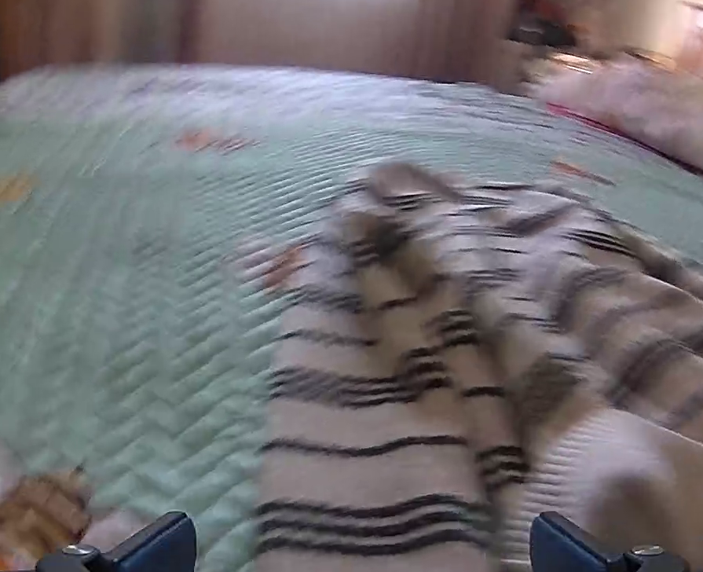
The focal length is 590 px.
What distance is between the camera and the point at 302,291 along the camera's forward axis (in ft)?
1.42

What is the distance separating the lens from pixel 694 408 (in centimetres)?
30.3

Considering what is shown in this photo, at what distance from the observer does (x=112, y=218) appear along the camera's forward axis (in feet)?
1.77

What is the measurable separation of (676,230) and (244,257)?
62.8 centimetres

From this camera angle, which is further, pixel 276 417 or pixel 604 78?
pixel 604 78

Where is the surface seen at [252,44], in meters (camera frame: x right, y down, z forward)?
(-0.435, -1.084, 2.444)

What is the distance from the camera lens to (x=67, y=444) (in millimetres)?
272

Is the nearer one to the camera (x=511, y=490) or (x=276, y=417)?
(x=511, y=490)

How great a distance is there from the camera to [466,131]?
1124 millimetres

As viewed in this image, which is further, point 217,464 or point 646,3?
point 646,3

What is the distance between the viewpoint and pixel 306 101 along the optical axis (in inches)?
47.52

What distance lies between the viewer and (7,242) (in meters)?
0.48

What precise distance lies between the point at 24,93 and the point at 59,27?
115.9 cm

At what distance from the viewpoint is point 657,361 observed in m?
0.34

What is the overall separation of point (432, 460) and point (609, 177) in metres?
0.88

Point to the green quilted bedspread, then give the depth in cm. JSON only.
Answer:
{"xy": [43, 308], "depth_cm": 38.6}

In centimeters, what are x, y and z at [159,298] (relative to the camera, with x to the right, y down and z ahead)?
(-13.9, 0.6, 41.4)

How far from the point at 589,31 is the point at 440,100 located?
61.30 inches
